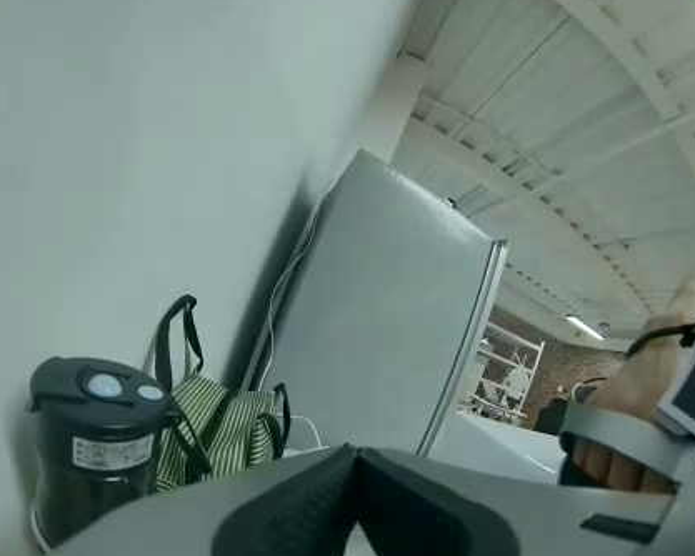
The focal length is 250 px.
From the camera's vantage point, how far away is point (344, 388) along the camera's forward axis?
720 millimetres

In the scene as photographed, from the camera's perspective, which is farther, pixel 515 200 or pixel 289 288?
pixel 515 200

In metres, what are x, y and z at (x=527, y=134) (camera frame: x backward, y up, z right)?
(-2.040, 1.488, 1.732)

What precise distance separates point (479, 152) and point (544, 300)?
401.6 centimetres

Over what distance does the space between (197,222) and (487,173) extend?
317.2cm

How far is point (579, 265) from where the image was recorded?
3289mm

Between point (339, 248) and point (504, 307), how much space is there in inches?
211.63

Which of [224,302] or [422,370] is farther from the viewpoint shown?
[422,370]

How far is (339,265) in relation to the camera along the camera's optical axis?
0.74 metres

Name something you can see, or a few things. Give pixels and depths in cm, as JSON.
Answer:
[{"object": "grey panel", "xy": [392, 315], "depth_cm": 77.8}]

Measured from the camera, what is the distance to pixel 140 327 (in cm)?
25.9

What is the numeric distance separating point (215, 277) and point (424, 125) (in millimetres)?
2955

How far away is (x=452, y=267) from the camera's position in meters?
0.85

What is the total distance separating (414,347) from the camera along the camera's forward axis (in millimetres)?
795

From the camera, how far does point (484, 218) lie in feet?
12.15

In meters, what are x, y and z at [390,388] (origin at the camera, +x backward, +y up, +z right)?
(-0.765, -0.364, 0.144)

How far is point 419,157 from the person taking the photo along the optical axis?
314.1cm

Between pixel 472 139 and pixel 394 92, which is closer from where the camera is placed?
pixel 394 92
